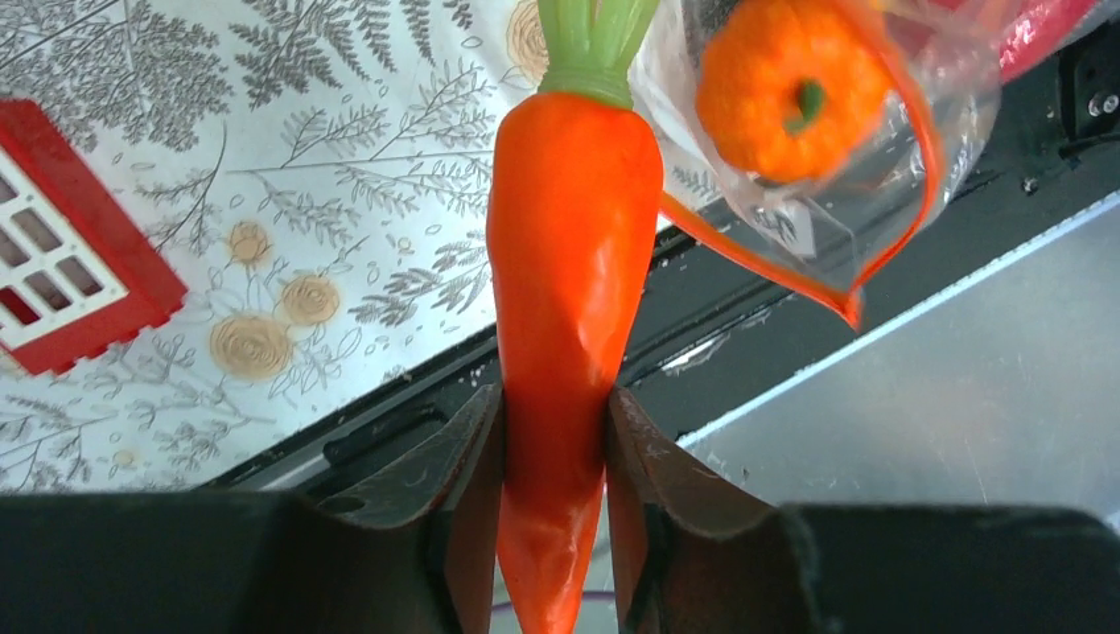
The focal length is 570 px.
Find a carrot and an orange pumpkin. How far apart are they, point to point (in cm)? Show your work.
Carrot: at (577, 155), depth ≈ 11.6 cm
Orange pumpkin: at (795, 85), depth ≈ 22.9 cm
Difference in the image plane ≈ 11.1 cm
Depth difference = 22.9 − 11.6 = 11.3 cm
Total distance = √(difference in the image plane² + depth difference²) = √(11.1² + 11.3²) = 15.8 cm
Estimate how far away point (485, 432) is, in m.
0.105
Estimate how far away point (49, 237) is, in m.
0.226
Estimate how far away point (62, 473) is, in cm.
30.1
